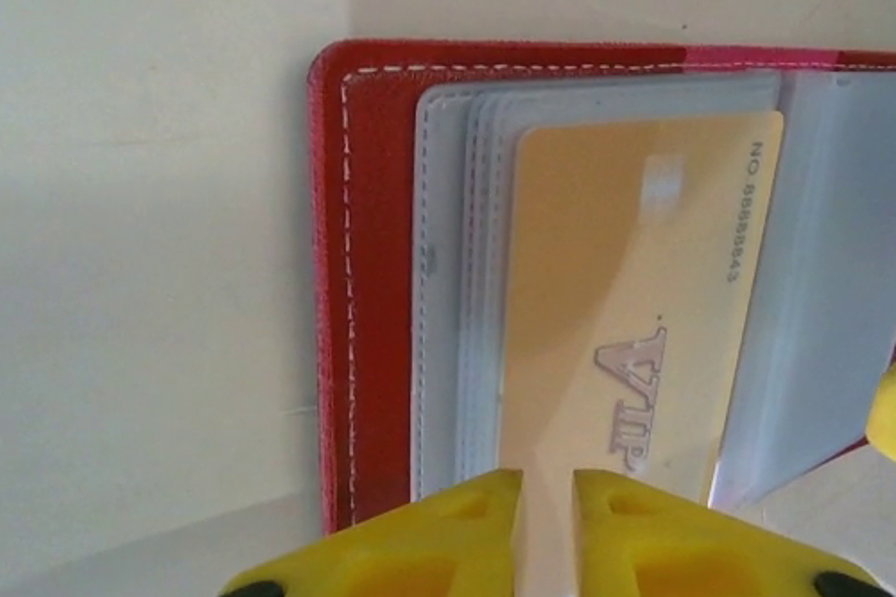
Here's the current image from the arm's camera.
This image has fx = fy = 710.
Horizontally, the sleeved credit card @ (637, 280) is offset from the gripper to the right.
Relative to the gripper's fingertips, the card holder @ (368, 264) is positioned 2 centimeters left, 3 centimeters up and 1 centimeter forward.
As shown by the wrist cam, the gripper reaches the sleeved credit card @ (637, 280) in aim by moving up.
